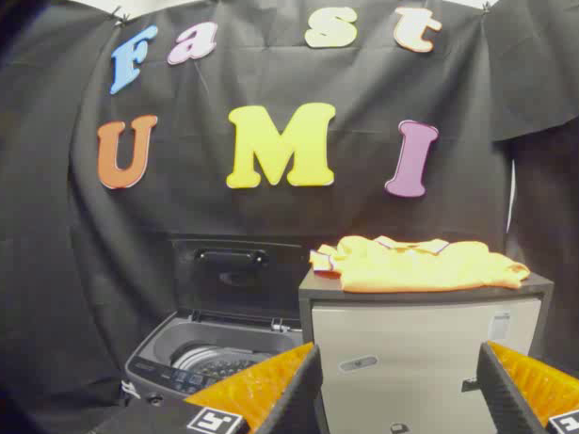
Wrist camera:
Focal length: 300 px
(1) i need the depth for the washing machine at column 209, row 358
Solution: 0.669 m
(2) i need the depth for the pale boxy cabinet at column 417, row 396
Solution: 0.394 m
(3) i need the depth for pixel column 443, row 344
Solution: 0.374 m
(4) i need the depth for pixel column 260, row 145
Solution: 1.005 m
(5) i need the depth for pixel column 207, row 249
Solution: 0.748 m
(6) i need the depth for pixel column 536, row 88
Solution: 0.596 m
